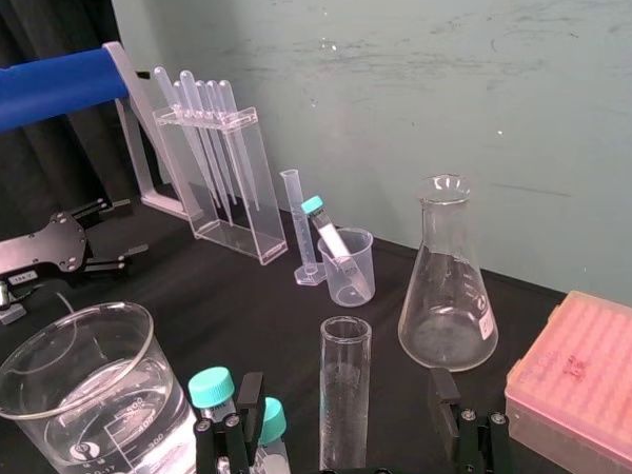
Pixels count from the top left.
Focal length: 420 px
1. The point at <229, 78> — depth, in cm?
Relative to the camera, the point at <229, 78> sits at a depth of 104.7 cm.
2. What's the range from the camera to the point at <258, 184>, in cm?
The range from the camera to the point at <258, 184> is 49.8 cm.
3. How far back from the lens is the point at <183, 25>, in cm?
The distance between the lens and the point at <183, 25> is 107.6 cm.
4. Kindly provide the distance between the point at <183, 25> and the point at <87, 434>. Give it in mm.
The straight-line distance between the point at <183, 25> and the point at <87, 434> is 1091 mm.
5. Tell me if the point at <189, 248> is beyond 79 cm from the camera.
no
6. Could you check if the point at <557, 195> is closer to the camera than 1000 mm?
yes
